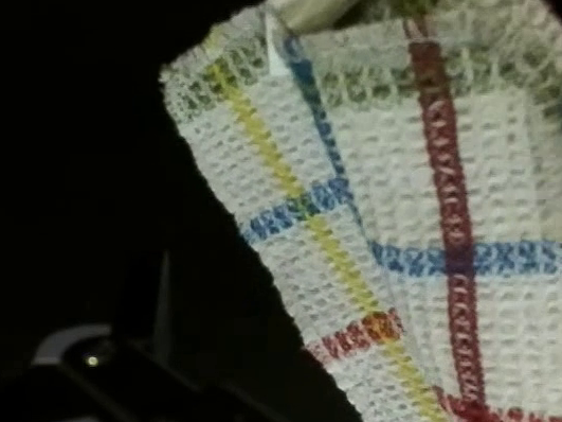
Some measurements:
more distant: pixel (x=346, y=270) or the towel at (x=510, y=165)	Pixel (x=346, y=270)
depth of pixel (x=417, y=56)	7.5 inches
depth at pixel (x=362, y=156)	8.1 inches
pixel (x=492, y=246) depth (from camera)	7.9 inches
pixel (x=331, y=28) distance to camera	8.0 inches
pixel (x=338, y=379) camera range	10.1 inches
